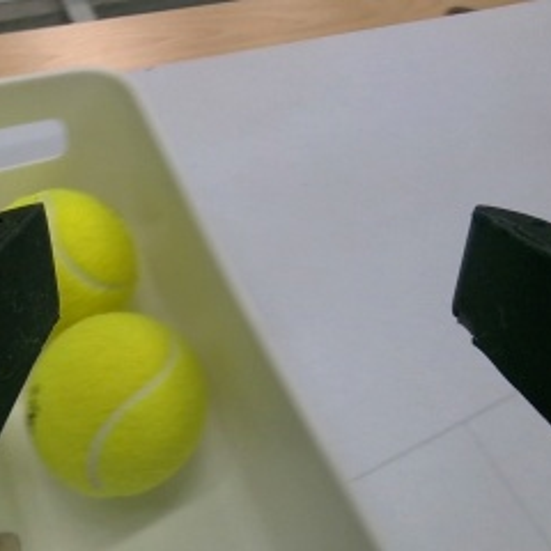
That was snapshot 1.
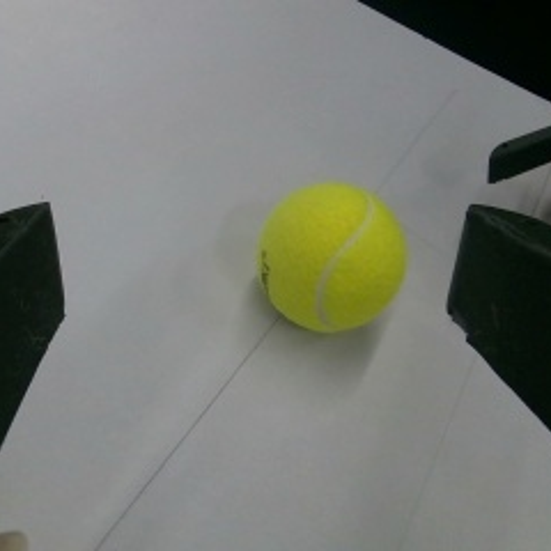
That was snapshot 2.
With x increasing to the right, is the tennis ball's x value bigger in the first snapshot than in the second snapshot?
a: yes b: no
b

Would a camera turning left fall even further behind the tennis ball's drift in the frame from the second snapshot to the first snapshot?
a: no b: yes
a

